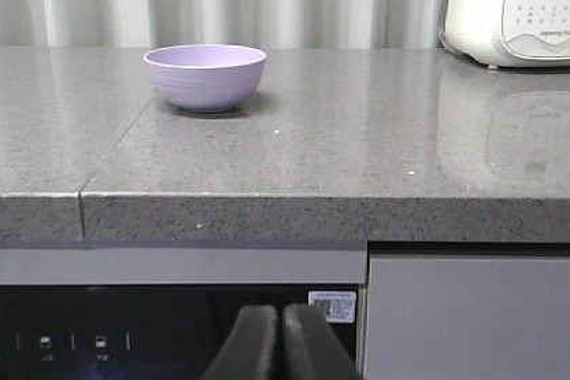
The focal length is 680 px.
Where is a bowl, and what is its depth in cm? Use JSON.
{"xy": [197, 77], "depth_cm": 68.5}
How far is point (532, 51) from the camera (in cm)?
90.0
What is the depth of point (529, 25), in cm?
88.6
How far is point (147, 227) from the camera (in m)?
0.529
